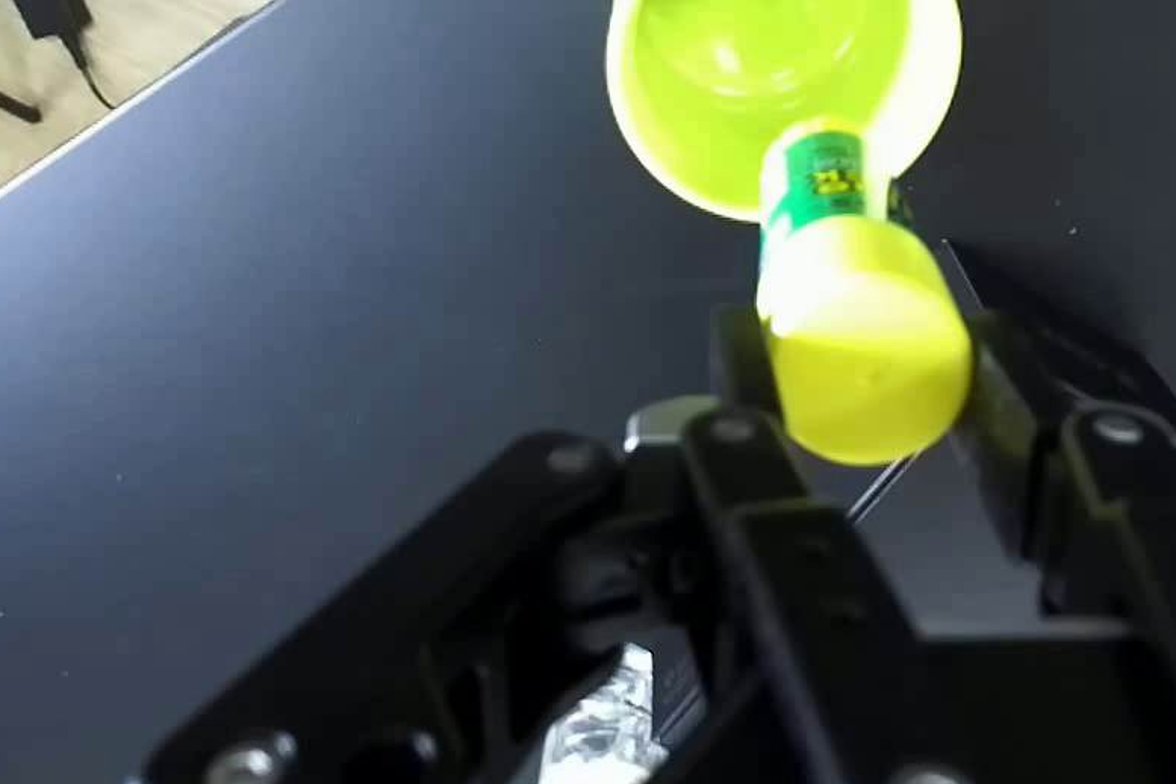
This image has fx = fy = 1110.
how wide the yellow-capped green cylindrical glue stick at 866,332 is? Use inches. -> roughly 1.1 inches
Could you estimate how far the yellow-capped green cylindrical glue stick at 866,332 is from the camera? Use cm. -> roughly 15.8 centimeters
